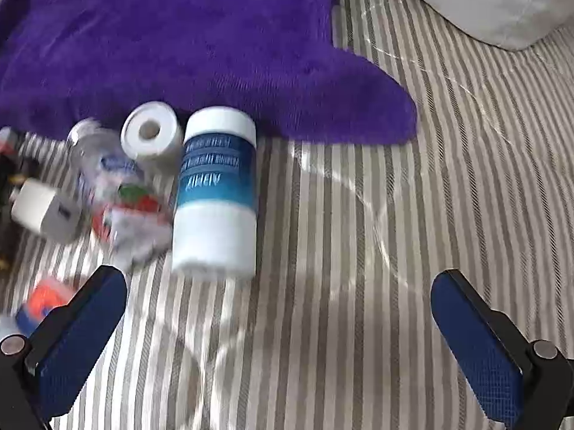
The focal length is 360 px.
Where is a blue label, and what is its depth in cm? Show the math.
Location: (215, 161)
Opposite edges: (180, 168), (253, 172)
Span in pixels = sqrt((253 - 180)**2 + (172 - 168)**2) = 73 px
Actual span ~ 3.2 cm
Distance from the camera = focal length * actual span / span in pixels = 360 * 3.2 / 73 = 15.8 cm
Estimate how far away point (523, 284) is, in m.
0.14
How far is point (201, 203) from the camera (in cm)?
14.4
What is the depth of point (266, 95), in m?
0.17
